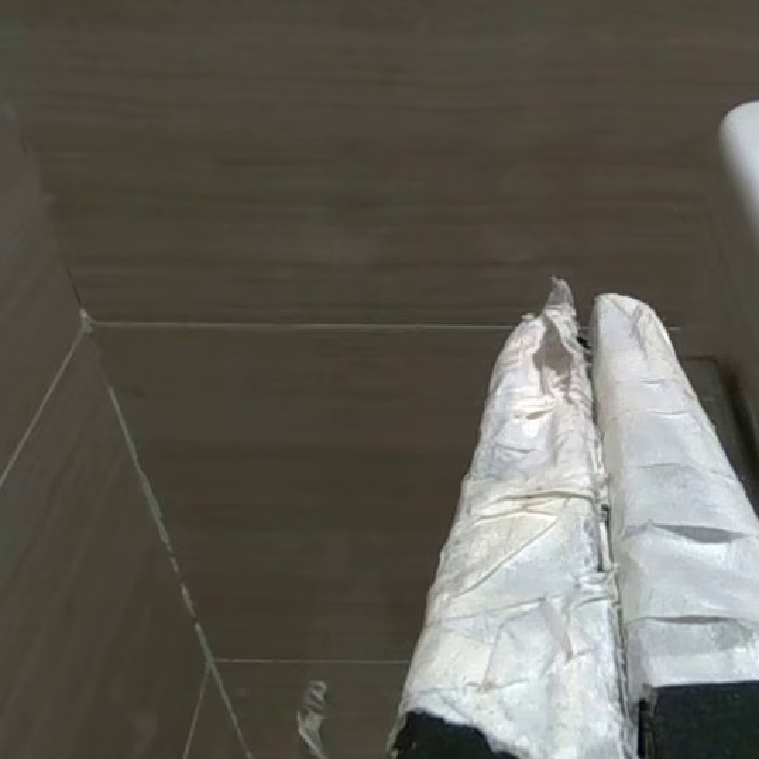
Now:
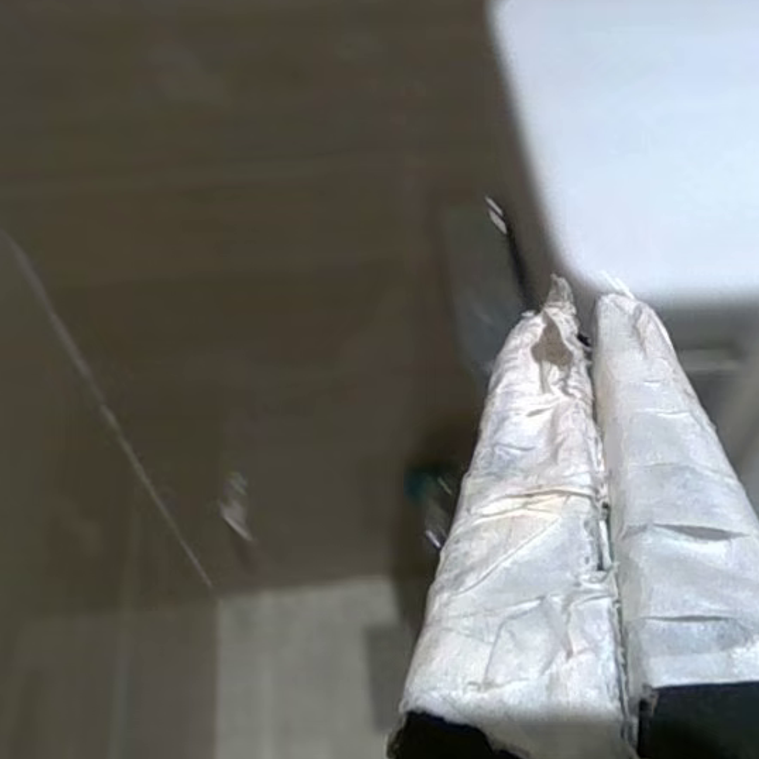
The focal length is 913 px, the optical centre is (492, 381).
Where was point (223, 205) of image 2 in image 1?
[348, 363]
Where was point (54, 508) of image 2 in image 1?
[96, 704]
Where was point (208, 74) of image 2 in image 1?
[352, 208]
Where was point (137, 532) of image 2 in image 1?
[195, 737]
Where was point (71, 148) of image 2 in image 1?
[188, 282]
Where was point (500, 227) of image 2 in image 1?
[726, 399]
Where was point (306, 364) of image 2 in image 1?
[417, 559]
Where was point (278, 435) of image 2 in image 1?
[373, 639]
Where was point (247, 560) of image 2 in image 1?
out of view
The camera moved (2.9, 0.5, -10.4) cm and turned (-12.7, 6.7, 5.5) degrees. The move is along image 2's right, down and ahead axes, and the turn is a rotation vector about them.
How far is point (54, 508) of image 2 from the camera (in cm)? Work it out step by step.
In image 1: (96, 704)
Lens distortion: small
With the camera's turn undone = (96, 704) rotated by (12.7, -6.7, -5.5) degrees = (13, 542)
Disparity in x = 13 − 54 = -41 px
Pixels from centre = 13 − 492 = -479 px
Depth = (focal length × move right − pixels from centre × move ahead) / disparity = (913 × 2.9 − (-479) × (-10.4)) / (-41) = (2647.7 − 4981.6) / (-41) = -2333.9 / (-41) = 56.9 cm
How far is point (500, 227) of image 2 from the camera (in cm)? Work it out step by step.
In image 1: (726, 399)
Lens distortion: small
With the camera's turn undone = (726, 399) rotated by (12.7, -6.7, -5.5) degrees = (610, 178)
Disparity in x = 610 − 500 = 110 px
Pixels from centre = 610 − 492 = 118 px
Depth = (focal length × move right − pixels from centre × move ahead) / disparity = (913 × 2.9 − 118 × (-10.4)) / 110 = (2647.7 − (-1227.2)) / 110 = 3874.9 / 110 = 35.2 cm
